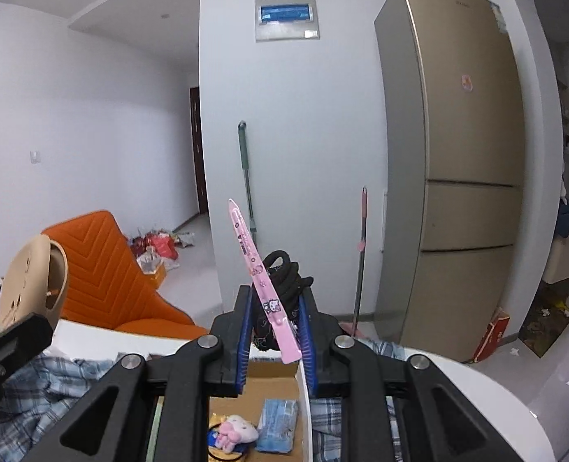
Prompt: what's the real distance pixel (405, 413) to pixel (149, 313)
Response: around 104cm

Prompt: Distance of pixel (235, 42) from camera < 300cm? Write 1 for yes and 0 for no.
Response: 1

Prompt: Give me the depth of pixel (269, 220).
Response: around 134cm

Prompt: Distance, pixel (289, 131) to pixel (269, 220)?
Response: around 48cm

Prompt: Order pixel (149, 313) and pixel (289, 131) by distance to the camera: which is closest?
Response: pixel (149, 313)

